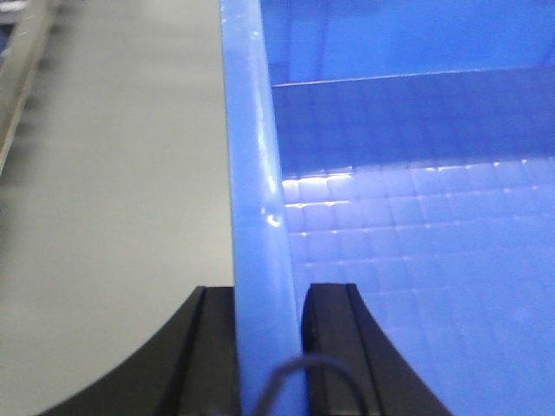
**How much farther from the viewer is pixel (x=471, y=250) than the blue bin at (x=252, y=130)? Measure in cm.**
About 14.9 cm

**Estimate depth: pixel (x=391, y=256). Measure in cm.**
About 27.8 cm

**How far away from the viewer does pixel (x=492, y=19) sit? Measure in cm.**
About 30.2 cm

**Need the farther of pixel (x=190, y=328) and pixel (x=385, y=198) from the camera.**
Pixel (x=385, y=198)

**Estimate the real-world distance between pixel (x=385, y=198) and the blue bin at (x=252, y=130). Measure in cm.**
About 19.1 cm

